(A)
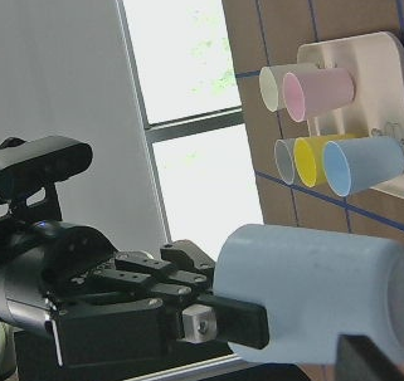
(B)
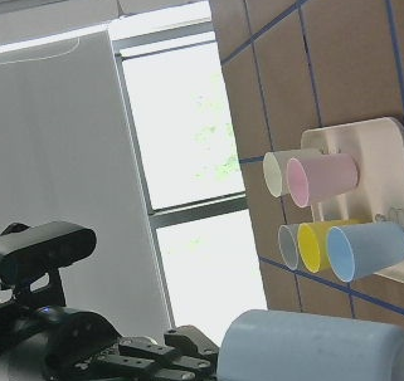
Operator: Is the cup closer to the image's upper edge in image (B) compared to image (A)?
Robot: No.
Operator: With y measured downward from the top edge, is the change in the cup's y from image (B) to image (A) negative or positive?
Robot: Negative.
